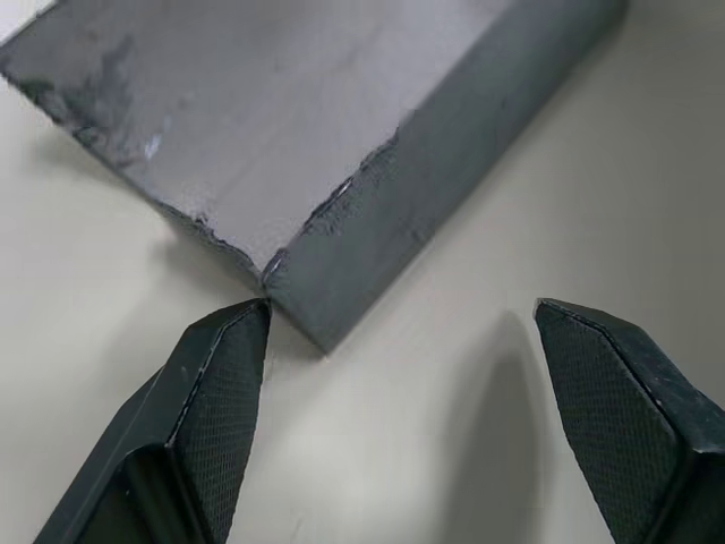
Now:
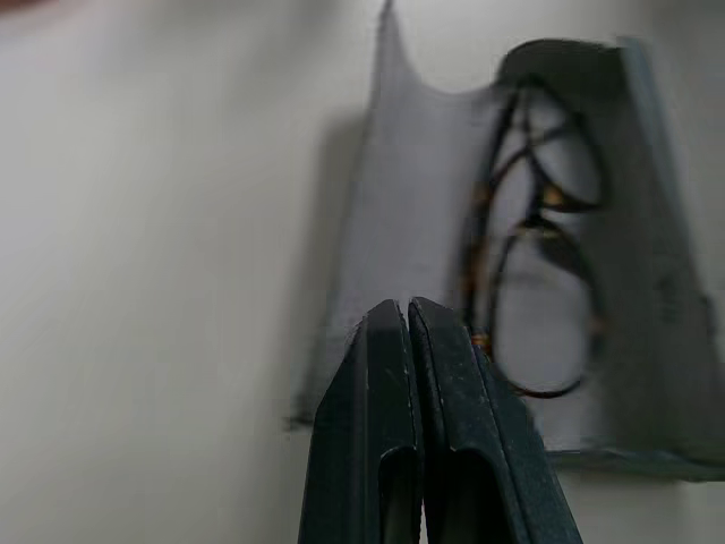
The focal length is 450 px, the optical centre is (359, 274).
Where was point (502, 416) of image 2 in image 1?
on the gripper
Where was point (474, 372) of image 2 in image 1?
on the gripper
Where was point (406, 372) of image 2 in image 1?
on the gripper
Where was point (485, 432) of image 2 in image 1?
on the gripper
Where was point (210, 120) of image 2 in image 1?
out of view
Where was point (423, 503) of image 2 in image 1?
on the gripper
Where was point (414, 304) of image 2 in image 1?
on the gripper
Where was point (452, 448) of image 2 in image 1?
on the gripper
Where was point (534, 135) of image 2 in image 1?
out of view
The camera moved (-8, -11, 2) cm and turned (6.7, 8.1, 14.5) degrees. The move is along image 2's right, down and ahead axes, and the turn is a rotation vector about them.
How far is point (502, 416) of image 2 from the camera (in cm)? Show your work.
In image 1: it moves with the camera, so can't triangulate
Estimated depth ≈ 6.3 cm
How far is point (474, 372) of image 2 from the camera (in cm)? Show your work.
In image 1: it moves with the camera, so can't triangulate
Estimated depth ≈ 6.8 cm
